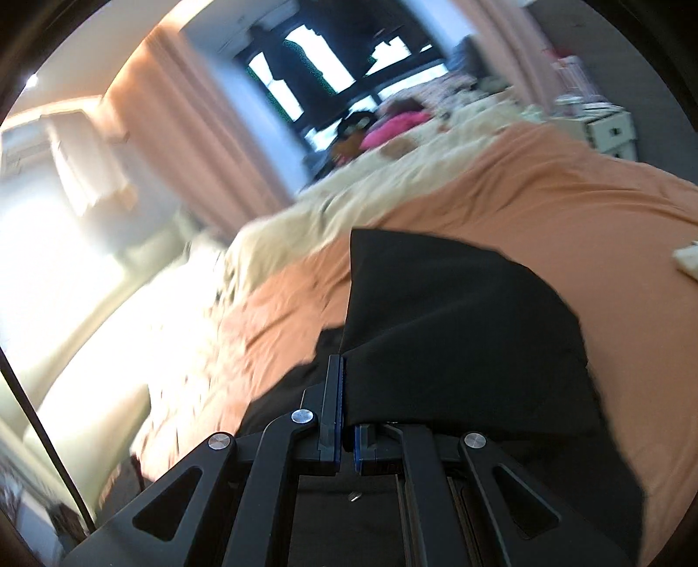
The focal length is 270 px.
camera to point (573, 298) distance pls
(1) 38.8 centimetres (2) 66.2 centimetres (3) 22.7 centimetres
(3)
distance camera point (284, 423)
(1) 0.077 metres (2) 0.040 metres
(1)
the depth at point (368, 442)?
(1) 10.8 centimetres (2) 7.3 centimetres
(2)
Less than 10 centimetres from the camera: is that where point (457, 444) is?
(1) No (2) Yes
(2)
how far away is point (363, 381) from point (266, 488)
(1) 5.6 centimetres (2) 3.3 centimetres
(1)
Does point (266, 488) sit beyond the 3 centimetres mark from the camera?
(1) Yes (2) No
(1)
